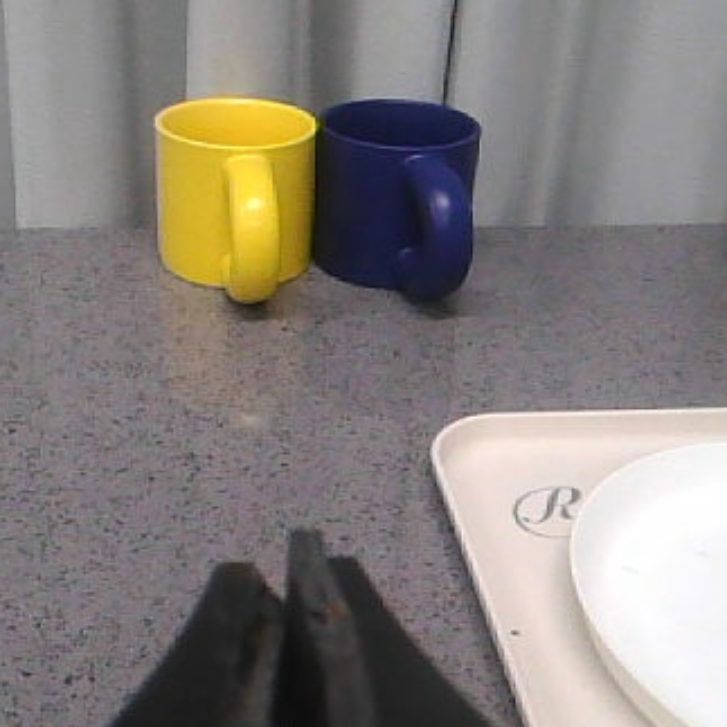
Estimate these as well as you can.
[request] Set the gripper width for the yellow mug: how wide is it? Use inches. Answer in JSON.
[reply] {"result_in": 3.3}
